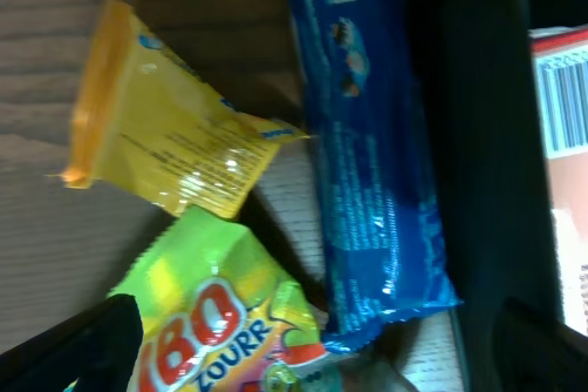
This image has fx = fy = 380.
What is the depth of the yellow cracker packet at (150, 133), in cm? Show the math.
Physical size: about 6.1 cm
Opposite edges: (83, 84), (242, 201)
Apparent size = sqrt((242 - 83)^2 + (201 - 84)^2) = 197 px
Distance = focal length * physical size / apparent size = 380 * 6.1 / 197 = 11.8 cm
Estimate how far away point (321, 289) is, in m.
0.17
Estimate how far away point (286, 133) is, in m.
0.14
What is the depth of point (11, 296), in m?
0.17
